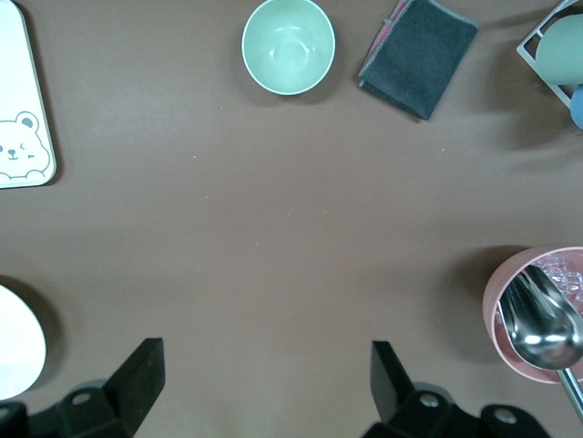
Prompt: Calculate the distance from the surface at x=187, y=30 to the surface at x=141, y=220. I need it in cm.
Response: Estimated: 29.0 cm.

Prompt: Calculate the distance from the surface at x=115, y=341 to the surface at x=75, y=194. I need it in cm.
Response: Estimated: 25.6 cm.

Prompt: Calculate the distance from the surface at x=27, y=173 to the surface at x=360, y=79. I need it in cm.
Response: Estimated: 53.0 cm.

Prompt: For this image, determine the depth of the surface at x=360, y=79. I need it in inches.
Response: 19.7 in.

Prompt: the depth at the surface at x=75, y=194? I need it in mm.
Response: 553 mm or so.

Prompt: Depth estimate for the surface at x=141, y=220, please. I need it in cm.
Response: 55.6 cm from the camera.

